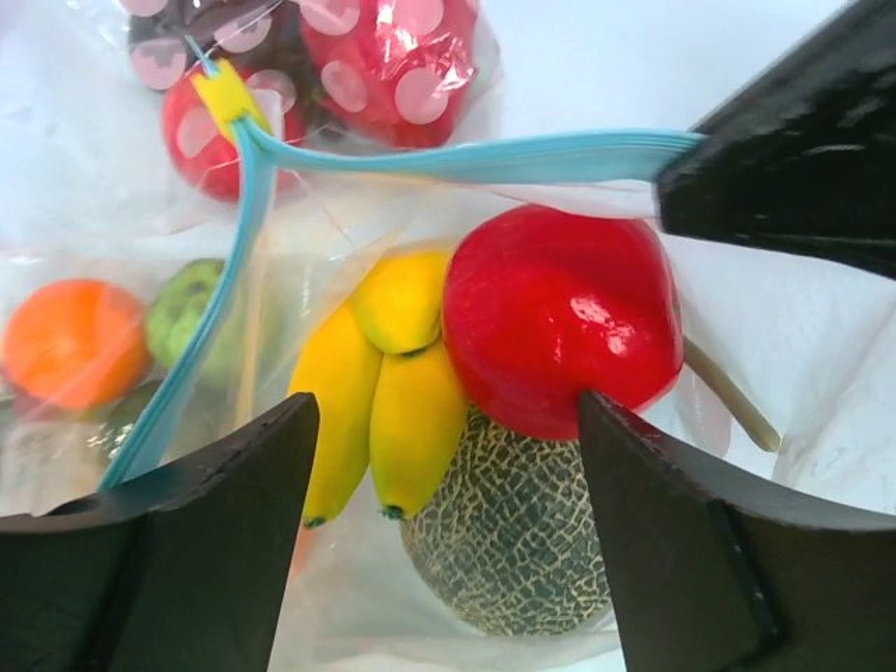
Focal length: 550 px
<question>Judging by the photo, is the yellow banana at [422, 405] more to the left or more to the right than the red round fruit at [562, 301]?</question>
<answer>Left</answer>
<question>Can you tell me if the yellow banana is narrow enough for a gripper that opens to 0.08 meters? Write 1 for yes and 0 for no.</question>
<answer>1</answer>
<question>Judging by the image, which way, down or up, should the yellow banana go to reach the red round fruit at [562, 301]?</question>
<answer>Up</answer>
